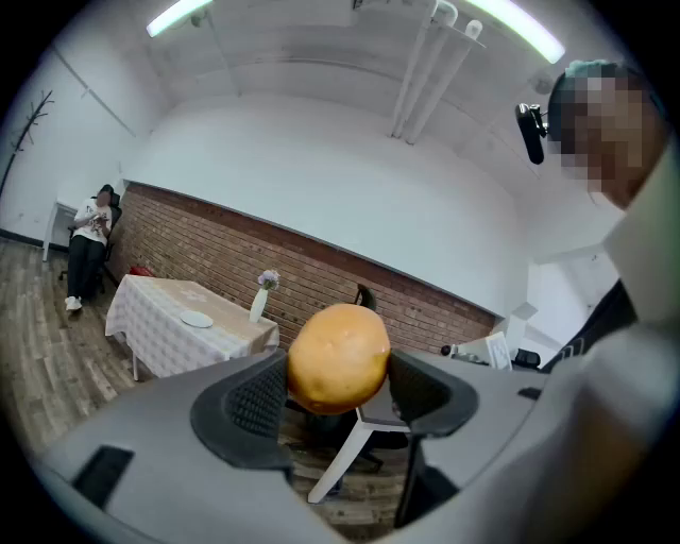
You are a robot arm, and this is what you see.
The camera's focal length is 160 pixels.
please estimate depth for the spot at pixel x=360, y=224
=> 1.23 m
The spot at pixel x=222, y=290 — depth?
=> 1.20 m
What depth would a depth sensor at the camera report for the spot at pixel x=411, y=213?
=> 1.29 m
Give the range difference of the spot at pixel x=313, y=290 relative to the spot at pixel x=241, y=320.
=> 0.43 m
Less than 0.6 m between the lens and the spot at pixel x=413, y=168? Reply YES or NO.
=> NO
Range to the spot at pixel x=471, y=209?
=> 1.36 m
